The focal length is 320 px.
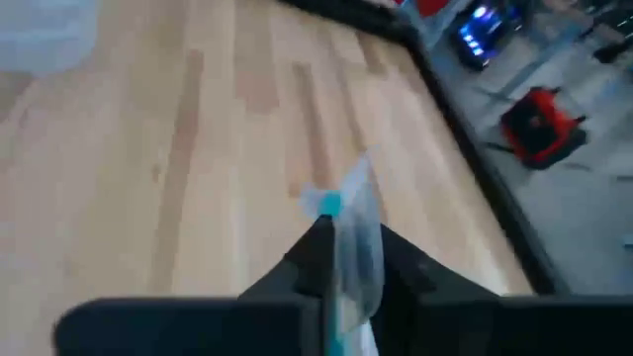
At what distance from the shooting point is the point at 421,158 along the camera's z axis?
0.289m

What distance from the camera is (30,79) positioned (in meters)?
0.190

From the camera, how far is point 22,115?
0.573 feet

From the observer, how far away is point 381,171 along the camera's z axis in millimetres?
256

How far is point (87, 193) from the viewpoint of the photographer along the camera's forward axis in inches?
6.36

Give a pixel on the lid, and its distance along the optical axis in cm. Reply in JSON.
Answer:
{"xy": [353, 246], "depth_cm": 8.6}

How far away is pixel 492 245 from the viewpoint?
0.818 ft

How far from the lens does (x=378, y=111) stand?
1.030ft

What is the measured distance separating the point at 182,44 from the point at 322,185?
0.169 metres

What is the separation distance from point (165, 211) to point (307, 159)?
0.334 feet

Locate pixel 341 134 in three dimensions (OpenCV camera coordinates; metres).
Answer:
(0.020, -0.037, 0.267)

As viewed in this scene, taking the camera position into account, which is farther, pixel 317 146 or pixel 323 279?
pixel 317 146

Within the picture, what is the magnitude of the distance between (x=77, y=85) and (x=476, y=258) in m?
0.293

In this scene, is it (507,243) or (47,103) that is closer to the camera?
(47,103)

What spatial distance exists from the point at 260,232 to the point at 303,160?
69mm

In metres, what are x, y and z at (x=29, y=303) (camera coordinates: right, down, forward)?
(-0.115, 0.049, 0.127)

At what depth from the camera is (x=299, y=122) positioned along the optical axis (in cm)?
25.7
